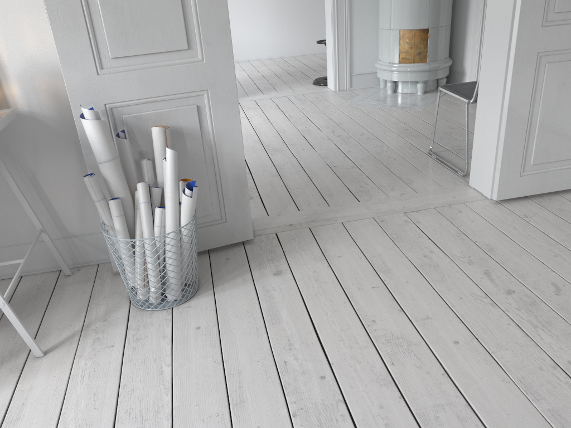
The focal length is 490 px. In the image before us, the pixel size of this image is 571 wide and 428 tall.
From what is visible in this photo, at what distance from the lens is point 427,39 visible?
15.5 feet

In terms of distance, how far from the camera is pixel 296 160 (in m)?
3.48

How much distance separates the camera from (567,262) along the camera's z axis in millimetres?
2100

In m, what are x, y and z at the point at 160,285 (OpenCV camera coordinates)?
(-0.50, 0.29, 1.96)

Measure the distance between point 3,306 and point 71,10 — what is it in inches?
42.3

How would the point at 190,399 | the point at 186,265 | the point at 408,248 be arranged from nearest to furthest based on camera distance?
the point at 190,399 < the point at 186,265 < the point at 408,248

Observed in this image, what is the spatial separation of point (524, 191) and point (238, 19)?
19.5 feet

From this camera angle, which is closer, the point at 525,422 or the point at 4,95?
the point at 525,422

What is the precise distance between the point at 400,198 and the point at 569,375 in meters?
1.41

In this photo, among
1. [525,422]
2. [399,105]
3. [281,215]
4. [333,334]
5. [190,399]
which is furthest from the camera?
[399,105]

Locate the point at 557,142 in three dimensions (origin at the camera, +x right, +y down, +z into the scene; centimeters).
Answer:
(141, -36, 255)

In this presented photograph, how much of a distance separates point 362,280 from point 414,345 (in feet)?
1.43

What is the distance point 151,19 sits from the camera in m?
1.90

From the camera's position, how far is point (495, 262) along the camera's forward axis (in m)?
2.14

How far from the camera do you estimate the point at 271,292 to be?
6.75ft

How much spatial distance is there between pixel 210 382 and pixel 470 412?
0.81 m

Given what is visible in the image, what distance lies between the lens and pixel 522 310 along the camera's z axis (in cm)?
184

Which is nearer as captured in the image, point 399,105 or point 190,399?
point 190,399

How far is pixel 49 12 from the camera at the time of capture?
1771 mm

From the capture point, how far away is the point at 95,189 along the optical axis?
6.22ft

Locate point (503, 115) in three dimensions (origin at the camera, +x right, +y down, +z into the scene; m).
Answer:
(1.08, -0.48, 2.45)

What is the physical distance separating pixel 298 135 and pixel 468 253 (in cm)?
210

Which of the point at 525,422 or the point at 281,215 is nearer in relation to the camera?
the point at 525,422
